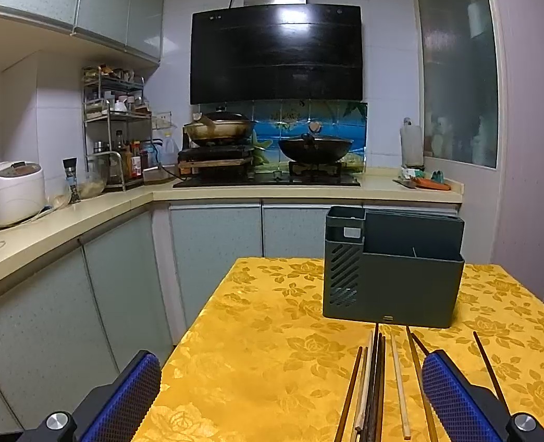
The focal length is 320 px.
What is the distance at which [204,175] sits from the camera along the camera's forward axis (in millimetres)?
1415

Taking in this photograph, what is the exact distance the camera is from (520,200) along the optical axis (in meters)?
0.786

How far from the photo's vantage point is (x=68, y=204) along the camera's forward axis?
1094 millimetres

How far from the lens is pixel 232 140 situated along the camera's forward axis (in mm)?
1364

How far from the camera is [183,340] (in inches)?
17.04

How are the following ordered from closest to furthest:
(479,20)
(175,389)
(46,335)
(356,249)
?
(175,389) < (356,249) < (46,335) < (479,20)

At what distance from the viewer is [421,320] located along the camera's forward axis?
438 mm

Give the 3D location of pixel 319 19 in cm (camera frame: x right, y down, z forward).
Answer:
(21.5, -100.9, 135.2)

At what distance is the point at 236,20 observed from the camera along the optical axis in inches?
54.88

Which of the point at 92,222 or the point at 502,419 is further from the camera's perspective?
the point at 92,222

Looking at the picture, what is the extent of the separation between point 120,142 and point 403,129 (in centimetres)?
138.9

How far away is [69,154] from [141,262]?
601 millimetres

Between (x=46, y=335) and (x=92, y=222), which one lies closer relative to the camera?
(x=46, y=335)

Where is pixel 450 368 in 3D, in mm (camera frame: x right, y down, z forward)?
(58, 47, 85)

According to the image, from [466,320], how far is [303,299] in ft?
0.953

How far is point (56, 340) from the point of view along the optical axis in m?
0.631

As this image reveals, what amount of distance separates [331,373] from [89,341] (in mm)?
748

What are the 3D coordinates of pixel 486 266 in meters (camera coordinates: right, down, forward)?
(0.527, 0.096, 0.658)

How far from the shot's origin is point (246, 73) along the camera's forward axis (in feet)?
4.795

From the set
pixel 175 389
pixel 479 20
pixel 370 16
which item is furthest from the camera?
pixel 370 16

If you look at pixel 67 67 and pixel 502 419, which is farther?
pixel 67 67

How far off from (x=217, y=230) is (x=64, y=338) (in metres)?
0.687

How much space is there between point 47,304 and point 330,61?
4.868 feet
